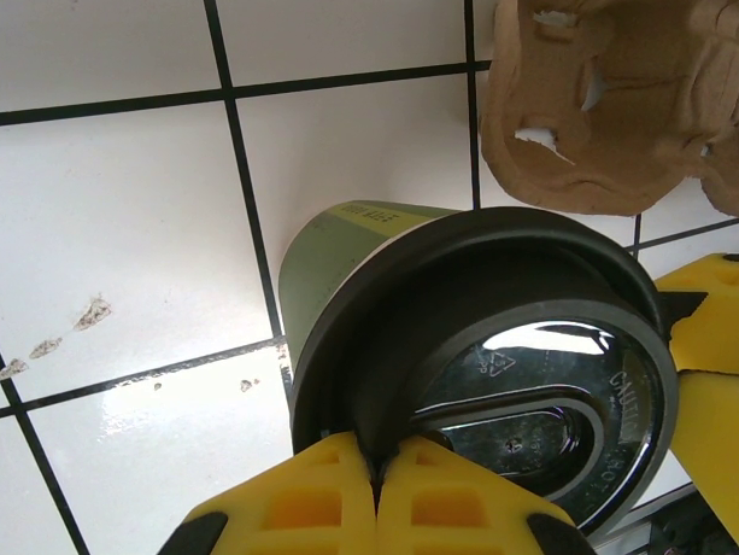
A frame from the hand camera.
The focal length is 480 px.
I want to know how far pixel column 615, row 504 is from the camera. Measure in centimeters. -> Roughly 11.0 cm.
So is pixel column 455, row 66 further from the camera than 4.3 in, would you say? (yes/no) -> Yes.
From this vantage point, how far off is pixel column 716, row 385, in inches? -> Roughly 3.9 in.
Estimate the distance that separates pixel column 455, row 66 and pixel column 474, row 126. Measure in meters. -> Roughly 0.026 m.
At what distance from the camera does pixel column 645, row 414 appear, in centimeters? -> Roughly 10.0 cm.
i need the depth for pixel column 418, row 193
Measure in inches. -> Roughly 8.2 in.
